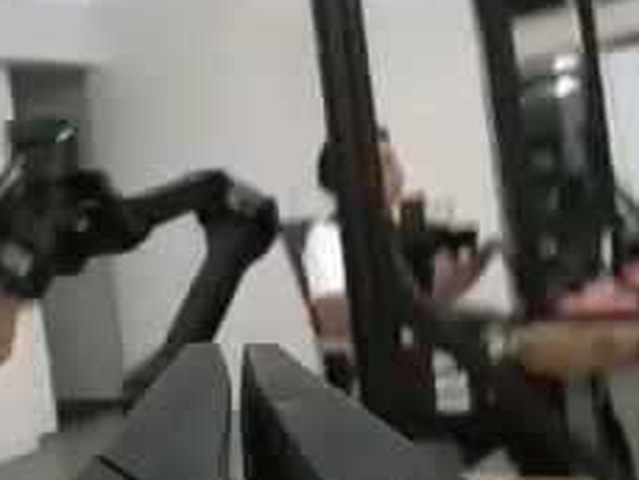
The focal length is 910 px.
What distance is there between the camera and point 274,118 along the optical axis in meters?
4.428

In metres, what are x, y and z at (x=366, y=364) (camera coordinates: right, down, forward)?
(0.041, 0.118, 0.883)

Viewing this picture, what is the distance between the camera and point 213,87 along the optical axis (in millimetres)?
4531

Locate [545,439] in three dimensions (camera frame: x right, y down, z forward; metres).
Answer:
(0.194, 0.176, 0.846)

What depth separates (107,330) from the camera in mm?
4823

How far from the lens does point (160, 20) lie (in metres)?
4.634

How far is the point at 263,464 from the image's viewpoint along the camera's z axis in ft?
0.287

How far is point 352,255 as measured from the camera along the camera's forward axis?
88.8 cm

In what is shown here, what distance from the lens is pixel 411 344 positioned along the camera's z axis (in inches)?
37.69

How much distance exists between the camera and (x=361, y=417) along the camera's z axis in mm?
85

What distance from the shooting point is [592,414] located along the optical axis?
2160 mm
